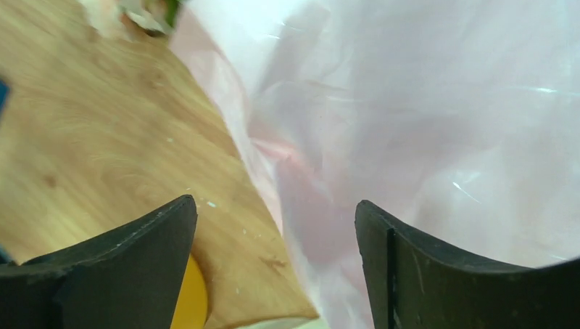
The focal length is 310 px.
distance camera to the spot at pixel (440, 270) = 7 cm.
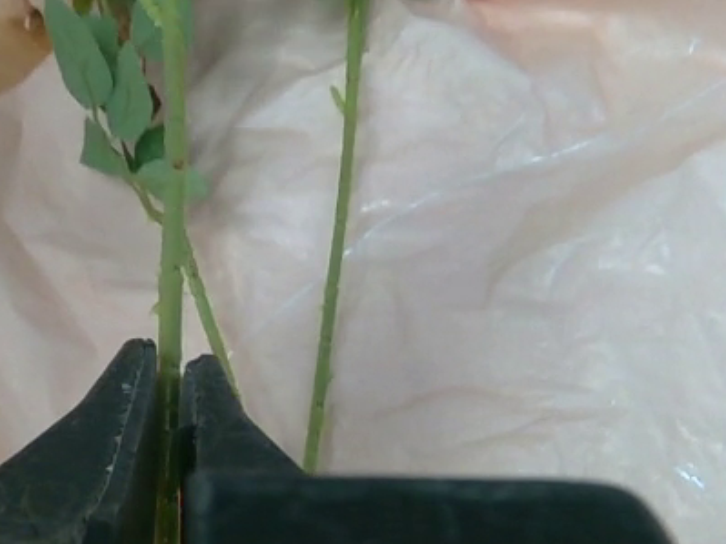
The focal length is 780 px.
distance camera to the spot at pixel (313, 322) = 31 cm.
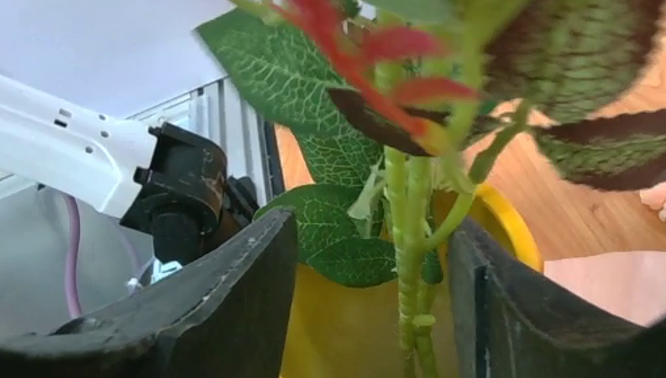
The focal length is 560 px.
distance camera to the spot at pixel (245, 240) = 12 cm.
